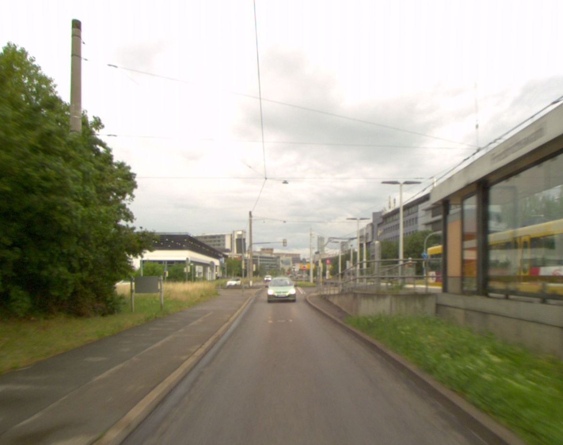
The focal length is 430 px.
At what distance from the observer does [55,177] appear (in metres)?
8.42

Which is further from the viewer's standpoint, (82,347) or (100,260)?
(100,260)

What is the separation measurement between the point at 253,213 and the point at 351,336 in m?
59.4

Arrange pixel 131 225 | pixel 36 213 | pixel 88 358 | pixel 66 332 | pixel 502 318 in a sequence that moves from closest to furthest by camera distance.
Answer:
pixel 502 318 < pixel 88 358 < pixel 36 213 < pixel 66 332 < pixel 131 225

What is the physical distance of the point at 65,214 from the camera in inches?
372

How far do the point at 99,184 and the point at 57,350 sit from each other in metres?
6.63

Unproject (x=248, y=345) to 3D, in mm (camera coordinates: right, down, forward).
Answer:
(-791, 3007, 10240)

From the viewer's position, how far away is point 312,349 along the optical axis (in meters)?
9.41

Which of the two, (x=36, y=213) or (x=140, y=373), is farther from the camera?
(x=36, y=213)

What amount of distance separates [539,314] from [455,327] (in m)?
3.48

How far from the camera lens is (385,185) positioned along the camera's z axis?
16.1 metres

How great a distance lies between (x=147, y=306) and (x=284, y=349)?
11.5 metres

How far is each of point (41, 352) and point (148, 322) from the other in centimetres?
506

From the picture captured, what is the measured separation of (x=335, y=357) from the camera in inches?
328

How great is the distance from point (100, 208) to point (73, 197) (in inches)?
84.0

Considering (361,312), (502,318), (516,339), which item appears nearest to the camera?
(516,339)

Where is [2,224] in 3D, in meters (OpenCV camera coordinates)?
(-5.27, 0.09, 8.47)

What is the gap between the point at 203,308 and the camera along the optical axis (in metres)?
19.7

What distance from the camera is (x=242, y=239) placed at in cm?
3515

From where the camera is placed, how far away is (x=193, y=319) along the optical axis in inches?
594

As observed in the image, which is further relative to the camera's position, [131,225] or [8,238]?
[131,225]

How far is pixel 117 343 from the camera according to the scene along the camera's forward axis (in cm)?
979

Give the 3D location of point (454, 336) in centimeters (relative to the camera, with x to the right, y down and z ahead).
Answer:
(342, 225, 815)
